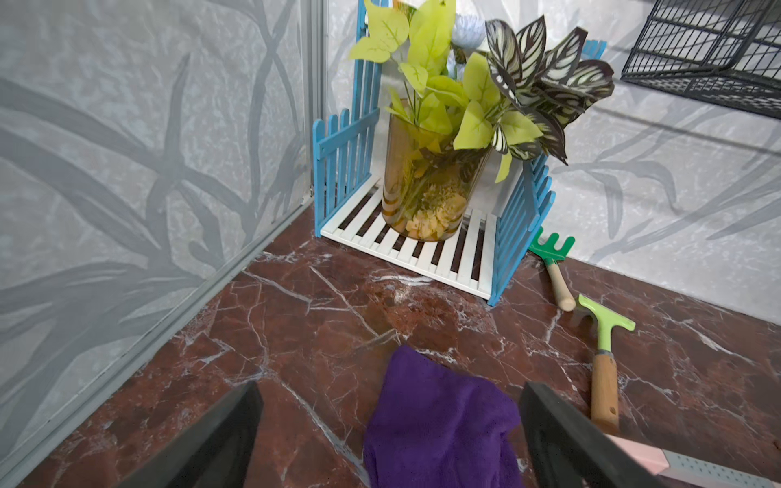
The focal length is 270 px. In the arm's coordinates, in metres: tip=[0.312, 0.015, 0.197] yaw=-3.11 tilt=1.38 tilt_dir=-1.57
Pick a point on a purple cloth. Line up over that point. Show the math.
Purple cloth: pixel (439, 422)
Where the gripper would land: below the picture
Error right in the picture ~ 0.076 m
Error up in the picture ~ 0.061 m
Picture right, in the arm's axes = (cos(yaw), sin(yaw)) = (cos(-3.11), sin(-3.11)) = (-1.000, -0.032)
Picture up, in the arm's axes = (-sin(yaw), cos(yaw)) = (0.032, -1.000)
Move = error right * picture right + error up * picture up = 0.076 * (-1.000, -0.032) + 0.061 * (0.032, -1.000) = (-0.074, -0.063) m
Target = tip + move = (0.312, 0.015) + (-0.074, -0.063) = (0.238, -0.048) m
Distance to move = sqrt((-0.074)**2 + (-0.063)**2) = 0.097 m
Already lined up (within 0.02 m)? 0.097 >= 0.02, so no
